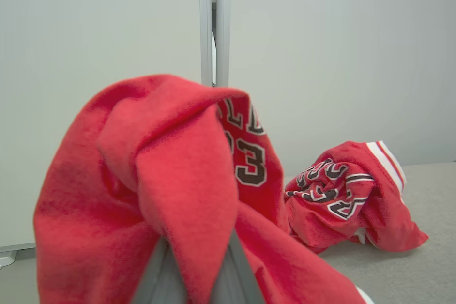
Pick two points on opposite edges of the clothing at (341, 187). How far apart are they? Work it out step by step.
Physical span ≈ 13.0 cm
Opposite edges: (328, 150), (363, 243)
Apparent span = √((363 - 328)² + (243 - 150)²) = 99 px
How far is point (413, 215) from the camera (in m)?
0.36
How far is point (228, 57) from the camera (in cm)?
65.5
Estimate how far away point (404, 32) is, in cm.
70.7
